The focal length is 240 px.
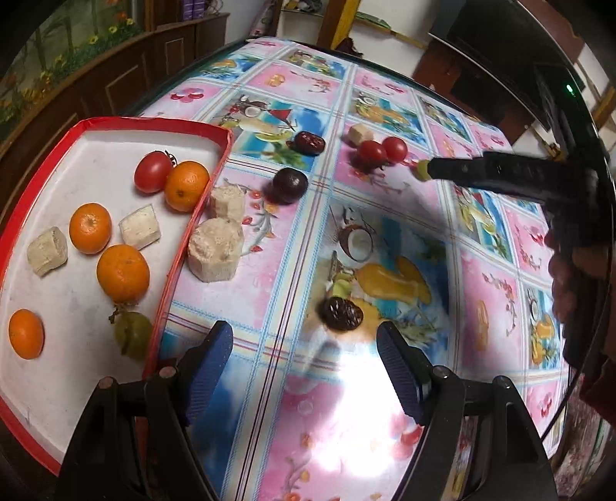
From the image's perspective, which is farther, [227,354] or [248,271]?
[248,271]

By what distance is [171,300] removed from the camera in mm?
125

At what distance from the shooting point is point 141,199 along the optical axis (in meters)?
0.15

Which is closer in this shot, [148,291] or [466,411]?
[466,411]

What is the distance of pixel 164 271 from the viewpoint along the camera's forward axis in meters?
0.13

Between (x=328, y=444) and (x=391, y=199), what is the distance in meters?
0.21

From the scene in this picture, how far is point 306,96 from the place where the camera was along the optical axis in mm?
269

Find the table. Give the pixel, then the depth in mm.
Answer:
[346, 239], 180 mm

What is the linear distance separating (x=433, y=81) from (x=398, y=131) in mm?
1392

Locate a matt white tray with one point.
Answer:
(77, 378)

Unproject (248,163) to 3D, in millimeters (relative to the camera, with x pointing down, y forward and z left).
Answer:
(-86, 194, 51)

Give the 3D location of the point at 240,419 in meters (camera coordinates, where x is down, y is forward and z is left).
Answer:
(0.092, 0.112, 0.038)

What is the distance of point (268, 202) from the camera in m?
0.18

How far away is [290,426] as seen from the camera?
11.6 centimetres

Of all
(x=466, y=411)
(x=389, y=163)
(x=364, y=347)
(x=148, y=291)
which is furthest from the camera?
(x=389, y=163)

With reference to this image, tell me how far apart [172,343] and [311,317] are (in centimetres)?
9.0

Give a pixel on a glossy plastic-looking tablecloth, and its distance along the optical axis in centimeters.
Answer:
(346, 404), 12.8 centimeters

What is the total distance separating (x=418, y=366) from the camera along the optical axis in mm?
75

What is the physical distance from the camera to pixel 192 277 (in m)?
0.14

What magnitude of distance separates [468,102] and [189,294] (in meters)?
1.85
